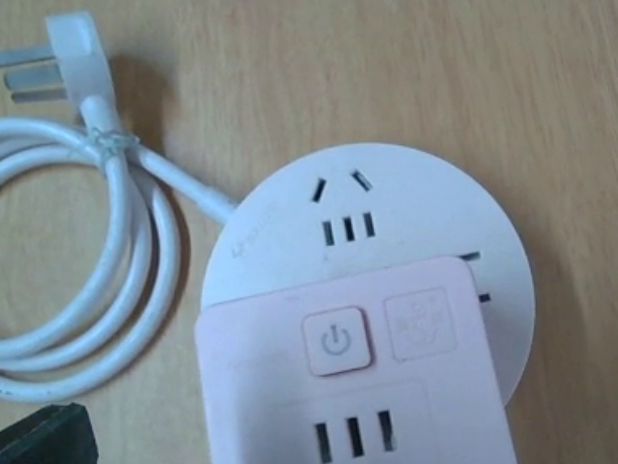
**Question:** Moving straight at a fixed speed, which of the white round plastic socket at [416, 196] or the pale pink cube-shaped plastic plug at [364, 430] would take the camera fewer seconds to touch?
**Answer:** the pale pink cube-shaped plastic plug

**Question:** In a depth map from this camera where larger values mean farther, would the white round plastic socket at [416, 196] have a smaller value than the pale pink cube-shaped plastic plug at [364, 430]?
**Answer:** no

